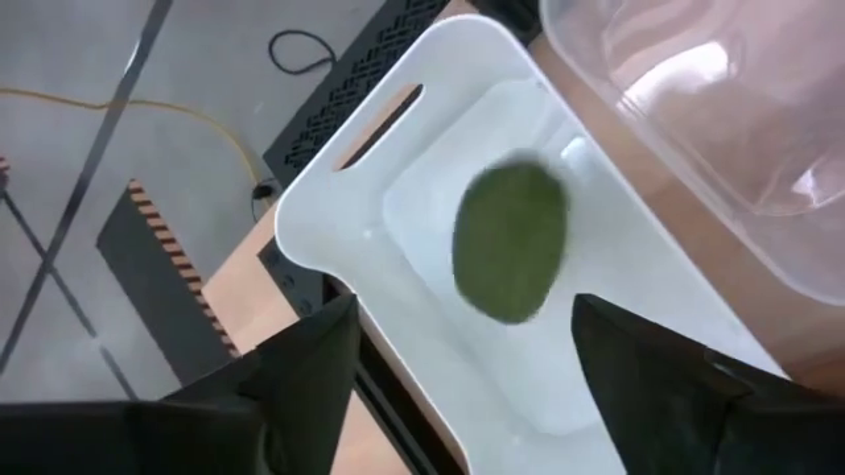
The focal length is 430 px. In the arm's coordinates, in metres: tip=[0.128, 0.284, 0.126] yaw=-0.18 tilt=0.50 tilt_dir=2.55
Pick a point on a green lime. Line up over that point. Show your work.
Green lime: at (510, 243)
Going straight down, the gripper lands at: (558, 244)
Error right in the picture ~ -0.025 m
Error up in the picture ~ -0.002 m
Picture right, in the arm's axes = (cos(yaw), sin(yaw)) = (cos(-0.18), sin(-0.18)) = (0.984, -0.179)
Picture up, in the arm's axes = (-sin(yaw), cos(yaw)) = (0.179, 0.984)
Move = error right * picture right + error up * picture up = -0.025 * (0.984, -0.179) + (-0.002) * (0.179, 0.984) = (-0.025, 0.003) m
Goal = tip + move = (0.128, 0.284) + (-0.025, 0.003) = (0.103, 0.287) m
Length of the move = sqrt((-0.025)**2 + 0.003**2) = 0.025 m
Lined up already (within 0.02 m)? 0.025 >= 0.02, so no
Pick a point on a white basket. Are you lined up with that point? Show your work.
White basket: at (395, 198)
Going straight down, the gripper lands at: (558, 244)
Error right in the picture ~ -0.097 m
Error up in the picture ~ 0.022 m
Picture right, in the arm's axes = (cos(yaw), sin(yaw)) = (cos(-0.18), sin(-0.18)) = (0.984, -0.179)
Picture up, in the arm's axes = (-sin(yaw), cos(yaw)) = (0.179, 0.984)
Move = error right * picture right + error up * picture up = -0.097 * (0.984, -0.179) + 0.022 * (0.179, 0.984) = (-0.092, 0.039) m
Goal = tip + move = (0.128, 0.284) + (-0.092, 0.039) = (0.036, 0.323) m
Length of the move = sqrt((-0.092)**2 + 0.039**2) = 0.100 m
Lined up (within 0.02 m)? 0.100 >= 0.02, so no
